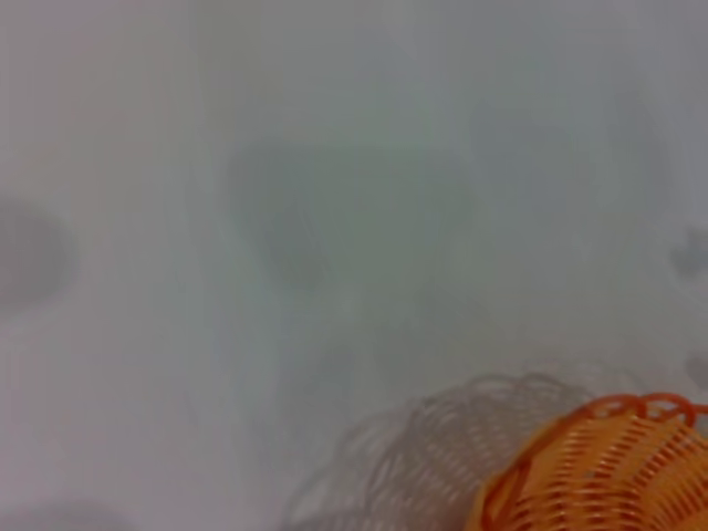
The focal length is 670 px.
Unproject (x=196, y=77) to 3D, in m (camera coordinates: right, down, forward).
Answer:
(-0.052, -0.066, 0.234)

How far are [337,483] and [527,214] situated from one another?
16.4 centimetres

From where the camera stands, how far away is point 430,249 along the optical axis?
0.276 m

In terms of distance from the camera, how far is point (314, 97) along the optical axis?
0.863ft

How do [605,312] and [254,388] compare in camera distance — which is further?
[605,312]

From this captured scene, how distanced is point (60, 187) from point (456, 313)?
155 millimetres

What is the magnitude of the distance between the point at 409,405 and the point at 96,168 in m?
0.134

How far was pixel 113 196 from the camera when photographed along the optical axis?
204 millimetres

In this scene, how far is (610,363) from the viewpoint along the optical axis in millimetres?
323

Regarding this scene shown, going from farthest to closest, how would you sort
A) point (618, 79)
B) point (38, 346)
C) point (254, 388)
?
point (618, 79)
point (254, 388)
point (38, 346)

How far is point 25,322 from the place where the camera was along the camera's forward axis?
0.590 ft

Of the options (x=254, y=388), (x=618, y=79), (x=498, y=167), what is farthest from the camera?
(x=618, y=79)

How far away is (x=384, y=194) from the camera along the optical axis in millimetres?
270

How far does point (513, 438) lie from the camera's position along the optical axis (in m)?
0.271

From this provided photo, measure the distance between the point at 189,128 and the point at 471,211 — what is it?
0.131 meters

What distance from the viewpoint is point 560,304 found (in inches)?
12.37

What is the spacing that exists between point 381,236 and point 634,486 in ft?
0.454

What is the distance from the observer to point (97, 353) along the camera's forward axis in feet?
0.617

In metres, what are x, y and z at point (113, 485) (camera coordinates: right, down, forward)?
(-0.062, 0.058, 0.181)

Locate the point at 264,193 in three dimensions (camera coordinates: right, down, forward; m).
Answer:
(-0.029, -0.027, 0.236)

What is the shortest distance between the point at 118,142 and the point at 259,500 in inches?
4.63

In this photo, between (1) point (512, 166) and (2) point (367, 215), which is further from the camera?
(1) point (512, 166)

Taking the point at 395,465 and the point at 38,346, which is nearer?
the point at 38,346
